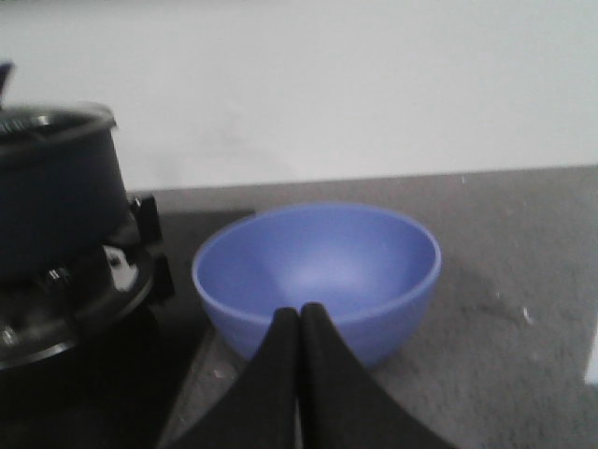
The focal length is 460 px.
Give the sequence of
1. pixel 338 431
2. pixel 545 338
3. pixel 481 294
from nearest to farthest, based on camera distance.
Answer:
1. pixel 338 431
2. pixel 545 338
3. pixel 481 294

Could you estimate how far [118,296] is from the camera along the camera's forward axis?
14.42 inches

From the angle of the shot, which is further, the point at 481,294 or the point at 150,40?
the point at 150,40

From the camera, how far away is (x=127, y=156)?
2.022 feet

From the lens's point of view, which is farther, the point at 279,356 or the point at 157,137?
the point at 157,137

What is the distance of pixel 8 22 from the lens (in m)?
0.55

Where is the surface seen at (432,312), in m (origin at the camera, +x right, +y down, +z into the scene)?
(0.094, 0.071, 0.333)

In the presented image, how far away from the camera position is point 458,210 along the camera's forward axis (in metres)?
0.49

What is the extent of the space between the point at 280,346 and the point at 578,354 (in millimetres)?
267

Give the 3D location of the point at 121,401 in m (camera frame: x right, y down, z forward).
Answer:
(-0.107, 0.110, 0.273)

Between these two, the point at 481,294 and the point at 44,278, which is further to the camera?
the point at 481,294

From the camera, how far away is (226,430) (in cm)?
6.4

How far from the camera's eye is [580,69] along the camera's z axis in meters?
0.53

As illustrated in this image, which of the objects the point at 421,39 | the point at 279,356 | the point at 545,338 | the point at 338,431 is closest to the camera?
the point at 338,431

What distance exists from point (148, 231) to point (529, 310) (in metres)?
0.33

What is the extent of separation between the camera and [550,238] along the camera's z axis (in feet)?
1.38

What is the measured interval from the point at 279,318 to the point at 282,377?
0.98 inches

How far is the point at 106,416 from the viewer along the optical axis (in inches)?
10.38

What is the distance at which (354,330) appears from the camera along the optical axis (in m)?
0.23

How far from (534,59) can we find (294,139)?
0.971ft

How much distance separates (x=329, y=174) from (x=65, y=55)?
1.169 feet

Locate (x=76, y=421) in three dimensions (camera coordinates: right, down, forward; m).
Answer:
(-0.128, 0.117, 0.262)

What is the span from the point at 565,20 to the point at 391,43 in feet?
0.62
